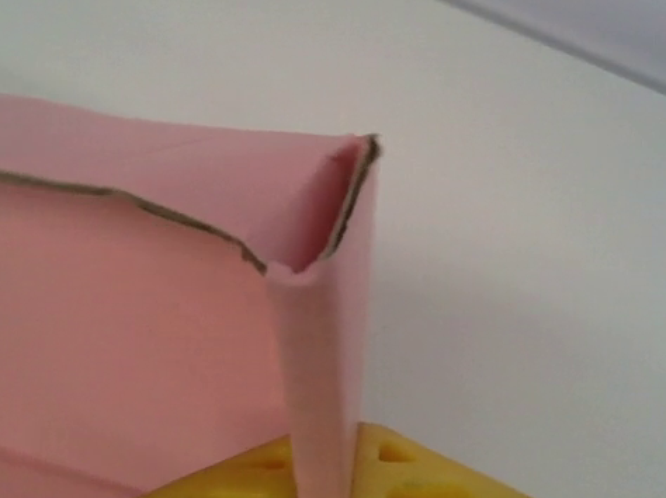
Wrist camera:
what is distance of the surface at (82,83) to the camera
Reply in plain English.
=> In this image, the depth of the surface at (82,83) is roughly 353 mm.
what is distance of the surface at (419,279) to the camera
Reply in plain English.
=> In this image, the depth of the surface at (419,279) is roughly 303 mm.
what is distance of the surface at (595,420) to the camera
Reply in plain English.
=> In this image, the depth of the surface at (595,420) is roughly 271 mm.
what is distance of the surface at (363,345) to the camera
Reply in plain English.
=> In this image, the depth of the surface at (363,345) is roughly 270 mm.
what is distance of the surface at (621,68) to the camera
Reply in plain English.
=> In this image, the depth of the surface at (621,68) is roughly 483 mm.
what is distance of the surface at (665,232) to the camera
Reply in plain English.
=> In this image, the depth of the surface at (665,232) is roughly 350 mm.
